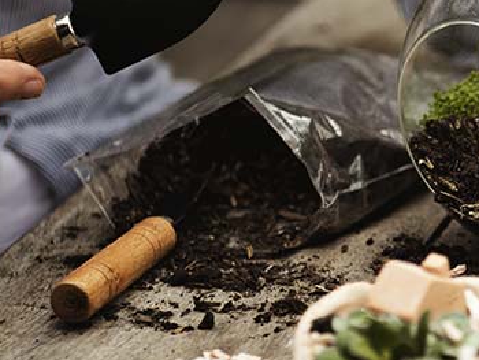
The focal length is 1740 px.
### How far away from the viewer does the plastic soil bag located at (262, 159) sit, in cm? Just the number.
106.1

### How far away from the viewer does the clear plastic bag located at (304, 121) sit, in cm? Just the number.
103.3

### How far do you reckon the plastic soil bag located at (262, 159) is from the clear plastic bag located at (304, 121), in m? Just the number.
0.045

